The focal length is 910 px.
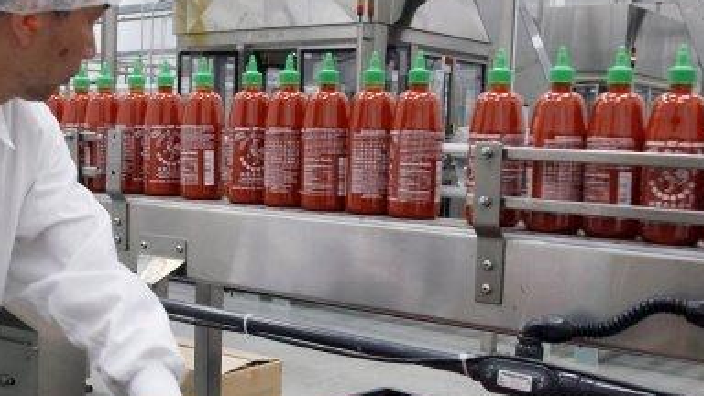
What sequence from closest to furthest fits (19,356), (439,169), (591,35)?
(439,169), (19,356), (591,35)

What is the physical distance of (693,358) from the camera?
3.84ft

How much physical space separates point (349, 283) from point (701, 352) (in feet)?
1.74

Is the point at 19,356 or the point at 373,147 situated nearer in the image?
the point at 373,147

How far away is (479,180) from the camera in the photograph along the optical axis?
130 cm

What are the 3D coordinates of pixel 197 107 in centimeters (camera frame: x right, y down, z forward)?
(-30, -17, 172)

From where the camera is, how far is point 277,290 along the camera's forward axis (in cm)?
153

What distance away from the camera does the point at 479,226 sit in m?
1.30

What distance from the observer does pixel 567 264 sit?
4.09 ft

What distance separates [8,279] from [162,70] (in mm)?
581

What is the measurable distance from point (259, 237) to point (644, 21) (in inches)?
243

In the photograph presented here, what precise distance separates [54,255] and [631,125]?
2.97 ft

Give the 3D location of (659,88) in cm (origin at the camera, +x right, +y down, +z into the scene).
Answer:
(238, -84, 733)

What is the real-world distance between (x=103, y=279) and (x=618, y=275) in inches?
29.4

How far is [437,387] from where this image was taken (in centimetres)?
465

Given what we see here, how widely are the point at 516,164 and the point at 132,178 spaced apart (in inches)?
34.2

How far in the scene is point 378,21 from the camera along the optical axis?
4.96 metres

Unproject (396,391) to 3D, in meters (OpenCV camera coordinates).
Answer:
(0.08, 0.35, 1.64)

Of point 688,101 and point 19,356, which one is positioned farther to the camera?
point 19,356

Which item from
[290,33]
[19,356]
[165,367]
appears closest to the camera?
[165,367]

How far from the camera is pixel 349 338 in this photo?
60.2 inches

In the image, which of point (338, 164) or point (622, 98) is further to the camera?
point (338, 164)

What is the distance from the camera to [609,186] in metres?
1.26
